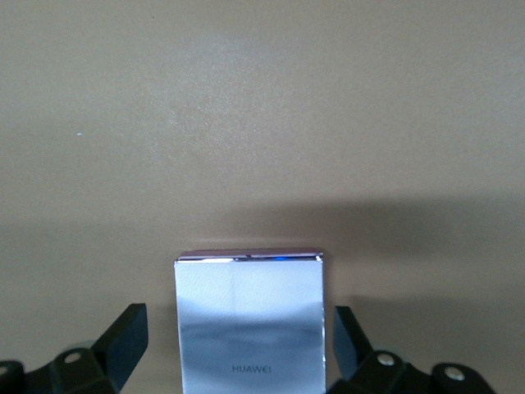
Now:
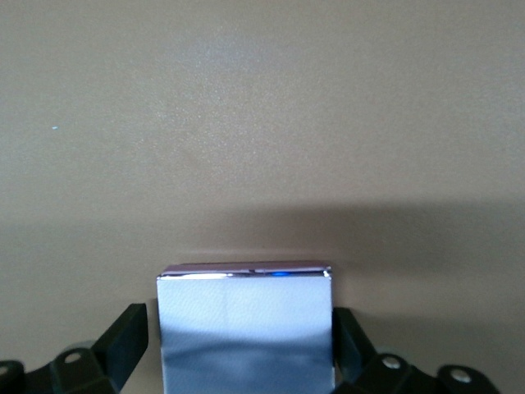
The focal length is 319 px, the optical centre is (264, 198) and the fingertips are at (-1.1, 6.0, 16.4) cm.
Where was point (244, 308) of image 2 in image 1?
[249, 287]
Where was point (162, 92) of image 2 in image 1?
[173, 102]
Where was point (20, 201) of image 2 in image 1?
[49, 198]
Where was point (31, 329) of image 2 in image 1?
[59, 310]
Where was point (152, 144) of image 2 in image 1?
[165, 148]
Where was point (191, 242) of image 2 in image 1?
[200, 232]
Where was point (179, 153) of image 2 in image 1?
[189, 155]
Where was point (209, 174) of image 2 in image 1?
[215, 173]
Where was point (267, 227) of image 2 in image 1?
[266, 219]
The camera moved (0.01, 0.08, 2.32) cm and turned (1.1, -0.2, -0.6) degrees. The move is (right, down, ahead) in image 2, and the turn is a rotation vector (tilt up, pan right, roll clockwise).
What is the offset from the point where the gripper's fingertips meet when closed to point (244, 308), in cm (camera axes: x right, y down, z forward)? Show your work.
In image 1: (249, 287)
Lens distortion: small
With the camera's turn undone = (249, 287) rotated by (-1.1, 0.2, 0.6) degrees = (249, 293)
Disparity in y = 293 - 308 = -15 px
Pixels from centre = 293 - 198 = 95 px
Depth = (focal length * move down - pixels from centre * move ahead) / disparity = (319 * 0.08 - 95 * 2.32) / (-15) = (25.52 - 220.4) / (-15) = -194.88 / (-15) = 13.0 cm
Right of the camera = (x - centre x) * depth / focal length = (244 - 264) * 13.0 / 319 = -0.8 cm
Down from the camera = (y - centre y) * depth / focal length = (308 - 198) * 13.0 / 319 = 4.5 cm
From the fingertips = (right, down, depth) - fingertips = (-0.8, 4.5, 13.0) - (-1.1, 6.0, 16.4) = (0.3, -1.5, -3.4) cm
Between the fingers? no
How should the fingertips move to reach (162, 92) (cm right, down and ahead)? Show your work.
In image 1: (173, 102)
Lens distortion: small
With the camera's turn undone = (173, 102) rotated by (-1.1, 0.2, 0.6) degrees = (176, 108)
Disparity in y = 108 - 92 = 16 px
Pixels from centre = 108 - 198 = -90 px
Depth = (focal length * move down - pixels from centre * move ahead) / disparity = (319 * 0.08 - (-90) * 2.32) / 16 = (25.52 - (-208.8)) / 16 = 234.32 / 16 = 14.6 cm
Right of the camera = (x - centre x) * depth / focal length = (162 - 264) * 14.6 / 319 = -4.7 cm
Down from the camera = (y - centre y) * depth / focal length = (92 - 198) * 14.6 / 319 = -4.9 cm
From the fingertips = (right, down, depth) - fingertips = (-4.7, -4.9, 14.6) - (-1.1, 6.0, 16.4) = (-3.6, -10.9, -1.8) cm
Between the fingers? no
